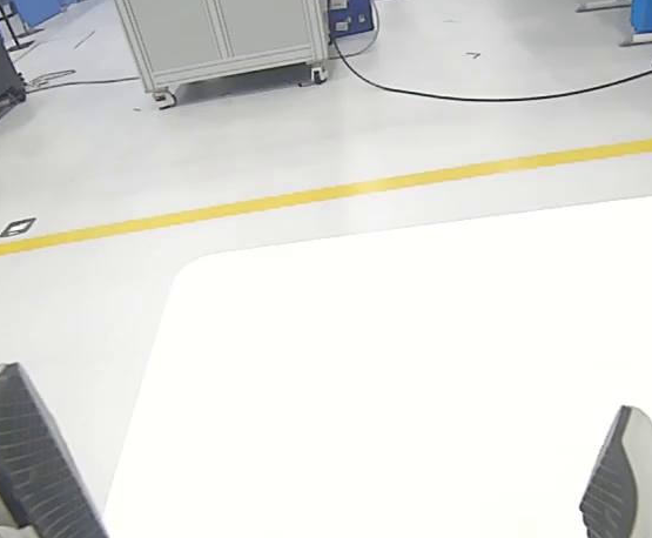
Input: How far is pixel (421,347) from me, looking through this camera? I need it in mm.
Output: 343 mm
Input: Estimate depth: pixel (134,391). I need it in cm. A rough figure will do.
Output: 137 cm
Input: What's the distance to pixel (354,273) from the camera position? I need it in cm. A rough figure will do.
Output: 42 cm
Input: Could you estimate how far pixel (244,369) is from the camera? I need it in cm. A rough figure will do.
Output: 35 cm
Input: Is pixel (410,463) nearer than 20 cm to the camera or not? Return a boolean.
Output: false
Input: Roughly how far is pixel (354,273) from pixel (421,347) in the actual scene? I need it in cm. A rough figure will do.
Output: 9 cm
